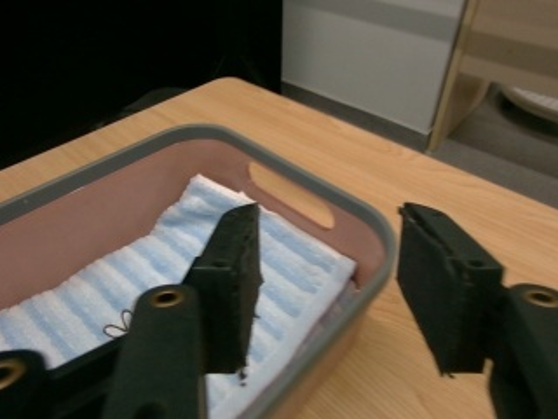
**Estimate the true distance between point (454, 37) and point (544, 152).
A: 62.0 cm
B: 13.0 cm
C: 28.4 cm**
A: 62.0 cm

**camera to point (389, 299) longer than camera to point (454, 37)?
A: No
B: Yes**
A: No

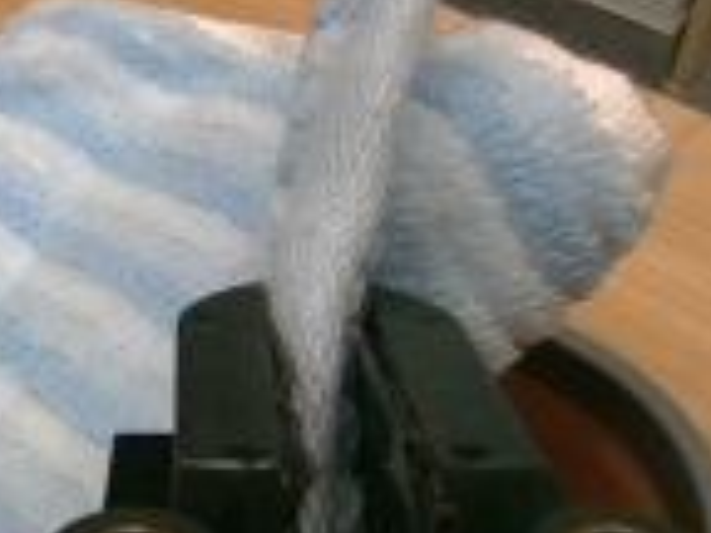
**Estimate the true distance between point (609, 308) and point (624, 7).
A: 117.4 cm
B: 357.2 cm
C: 170.1 cm
D: 246.5 cm**
A: 117.4 cm

**camera to point (145, 476) longer than camera to point (669, 194)?
A: No
B: Yes**
A: No

